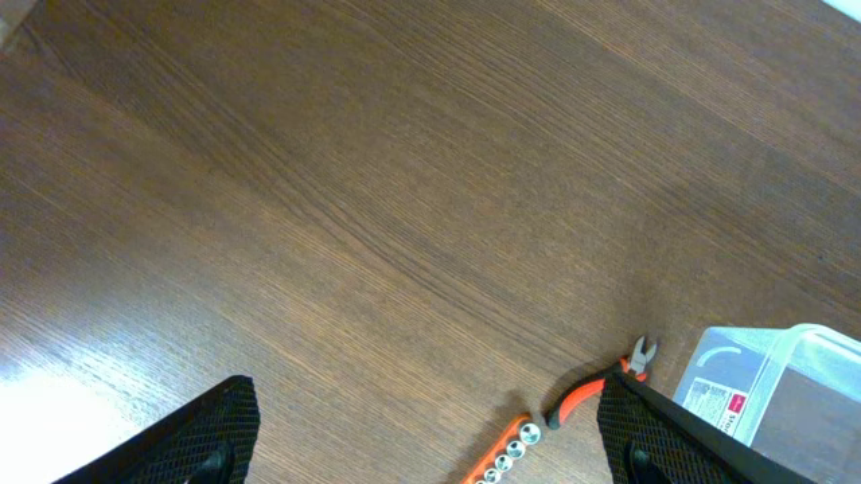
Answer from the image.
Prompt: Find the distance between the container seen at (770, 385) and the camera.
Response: roughly 27.4 cm

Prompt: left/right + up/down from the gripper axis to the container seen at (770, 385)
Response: right by 21.4 cm; down by 12.9 cm

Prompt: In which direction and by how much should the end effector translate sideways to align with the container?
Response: right by 21.4 cm

